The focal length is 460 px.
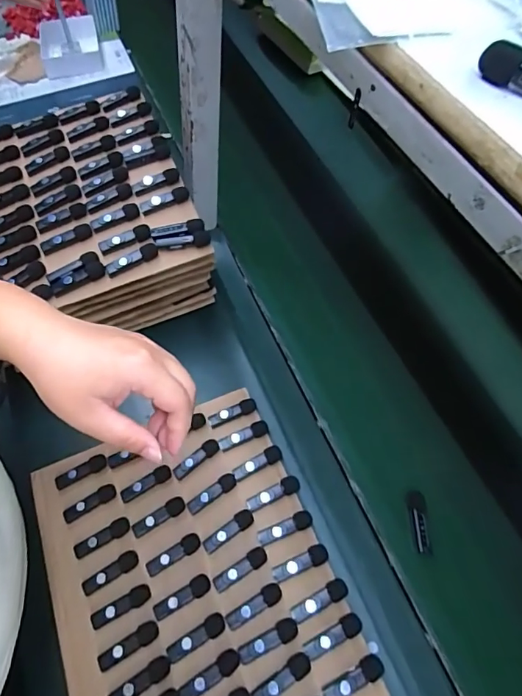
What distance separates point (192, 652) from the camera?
0.507 m

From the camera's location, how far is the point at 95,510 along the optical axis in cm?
56.1

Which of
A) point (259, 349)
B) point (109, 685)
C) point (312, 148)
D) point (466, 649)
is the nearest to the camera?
point (109, 685)

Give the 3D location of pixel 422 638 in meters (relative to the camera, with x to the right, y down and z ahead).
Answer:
(0.163, 0.298, 0.546)

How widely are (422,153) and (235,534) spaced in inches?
17.72

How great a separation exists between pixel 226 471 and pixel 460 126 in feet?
1.501

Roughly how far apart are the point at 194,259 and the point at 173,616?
0.391m

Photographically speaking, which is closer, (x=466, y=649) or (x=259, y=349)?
(x=466, y=649)

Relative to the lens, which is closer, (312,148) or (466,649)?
(466,649)

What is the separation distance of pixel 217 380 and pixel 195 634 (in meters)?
0.290

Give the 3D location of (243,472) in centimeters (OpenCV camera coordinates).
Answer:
(-2.5, 14.8, 58.5)

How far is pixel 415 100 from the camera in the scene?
26.4 cm

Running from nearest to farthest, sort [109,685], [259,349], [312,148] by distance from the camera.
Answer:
[109,685], [259,349], [312,148]

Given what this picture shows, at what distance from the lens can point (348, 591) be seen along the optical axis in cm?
54.3

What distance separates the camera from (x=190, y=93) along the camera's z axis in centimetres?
50.7

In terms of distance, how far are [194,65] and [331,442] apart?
49.7 centimetres

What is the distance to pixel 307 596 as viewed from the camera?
0.537m

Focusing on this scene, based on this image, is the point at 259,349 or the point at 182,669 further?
the point at 259,349

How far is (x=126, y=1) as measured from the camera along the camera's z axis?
1.150 m

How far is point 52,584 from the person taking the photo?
0.524 m

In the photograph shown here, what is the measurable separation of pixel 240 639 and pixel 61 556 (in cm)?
21.6

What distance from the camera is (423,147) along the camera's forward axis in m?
0.276

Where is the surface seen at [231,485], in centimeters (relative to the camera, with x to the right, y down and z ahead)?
(-3.9, 16.1, 57.9)
